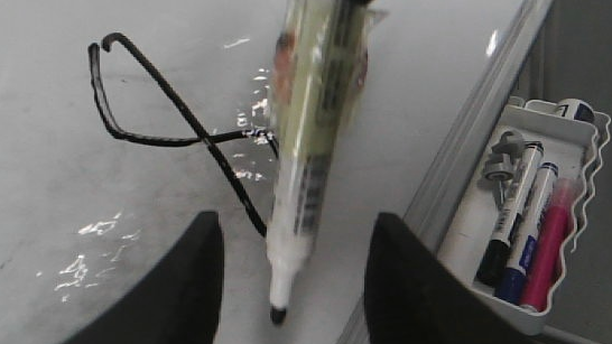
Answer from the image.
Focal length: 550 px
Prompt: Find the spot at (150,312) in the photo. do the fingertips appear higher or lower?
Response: Higher.

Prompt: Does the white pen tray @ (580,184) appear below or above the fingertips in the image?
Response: Above.

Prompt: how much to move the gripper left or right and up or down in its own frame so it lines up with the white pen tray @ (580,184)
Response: 234mm to the right and 154mm down.

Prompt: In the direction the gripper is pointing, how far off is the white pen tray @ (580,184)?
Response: 296mm.

